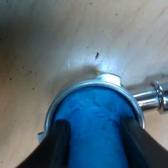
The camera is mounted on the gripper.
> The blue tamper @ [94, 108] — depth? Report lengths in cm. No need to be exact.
approximately 10 centimeters
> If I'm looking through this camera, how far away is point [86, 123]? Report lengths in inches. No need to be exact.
approximately 4 inches
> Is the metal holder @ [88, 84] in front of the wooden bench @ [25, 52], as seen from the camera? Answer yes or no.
yes
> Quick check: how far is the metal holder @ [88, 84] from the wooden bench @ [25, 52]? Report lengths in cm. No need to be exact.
approximately 5 centimeters
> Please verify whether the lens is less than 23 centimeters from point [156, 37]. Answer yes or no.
yes
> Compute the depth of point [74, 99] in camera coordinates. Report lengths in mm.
approximately 106 millimeters
